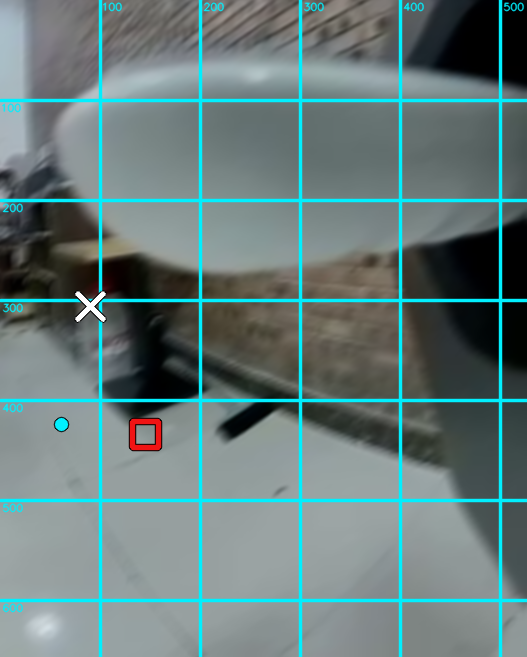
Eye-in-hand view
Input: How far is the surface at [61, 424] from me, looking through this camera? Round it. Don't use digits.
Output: One hundred forty-three centimetres.
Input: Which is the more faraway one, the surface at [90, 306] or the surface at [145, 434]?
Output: The surface at [90, 306].
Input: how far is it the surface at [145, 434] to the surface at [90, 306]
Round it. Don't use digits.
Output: Sixty-seven centimetres.
